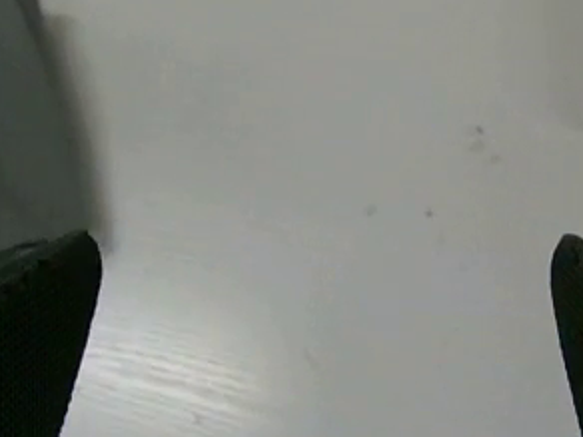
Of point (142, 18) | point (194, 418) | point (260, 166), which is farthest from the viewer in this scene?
point (142, 18)

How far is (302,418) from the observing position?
45.9 centimetres

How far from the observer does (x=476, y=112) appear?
50.3 centimetres

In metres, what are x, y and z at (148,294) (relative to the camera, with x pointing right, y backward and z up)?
(-0.086, -0.489, -0.045)

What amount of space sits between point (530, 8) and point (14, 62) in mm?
339

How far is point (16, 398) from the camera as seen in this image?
0.393 ft

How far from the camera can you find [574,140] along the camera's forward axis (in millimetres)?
490

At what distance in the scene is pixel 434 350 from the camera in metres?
0.462

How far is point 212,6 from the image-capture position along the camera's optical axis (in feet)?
1.786

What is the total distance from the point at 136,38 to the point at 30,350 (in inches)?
17.60

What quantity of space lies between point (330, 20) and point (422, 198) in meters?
0.142

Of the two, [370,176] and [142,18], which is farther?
[142,18]

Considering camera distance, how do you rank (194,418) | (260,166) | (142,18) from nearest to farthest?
(194,418), (260,166), (142,18)

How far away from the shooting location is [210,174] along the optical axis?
1.665 feet

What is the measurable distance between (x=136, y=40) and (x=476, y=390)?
0.320m

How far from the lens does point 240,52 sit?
0.531 meters

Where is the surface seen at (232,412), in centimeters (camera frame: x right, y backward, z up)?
(-3.3, -46.4, -11.0)

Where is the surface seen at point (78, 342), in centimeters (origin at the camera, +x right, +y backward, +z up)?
(-3.8, -14.5, -2.2)

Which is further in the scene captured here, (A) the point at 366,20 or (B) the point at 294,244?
(A) the point at 366,20

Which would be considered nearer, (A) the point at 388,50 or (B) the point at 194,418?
(B) the point at 194,418

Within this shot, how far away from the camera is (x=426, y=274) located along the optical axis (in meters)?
0.476

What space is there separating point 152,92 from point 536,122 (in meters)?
0.255

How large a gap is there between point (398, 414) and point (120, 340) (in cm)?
16.9
